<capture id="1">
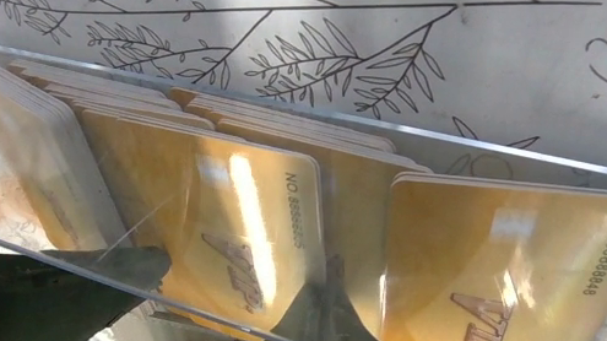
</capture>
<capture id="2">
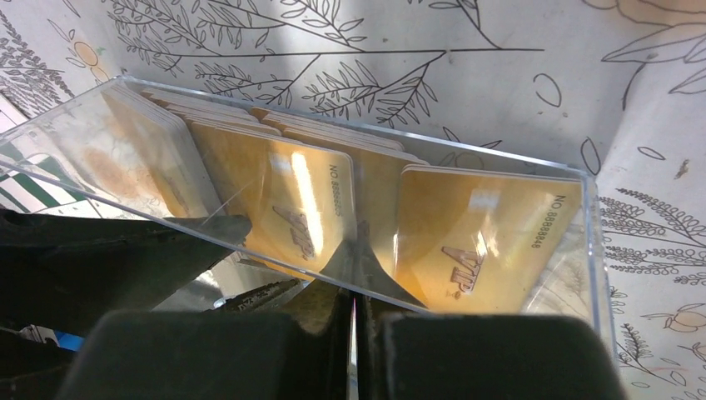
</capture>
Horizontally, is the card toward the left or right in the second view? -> right
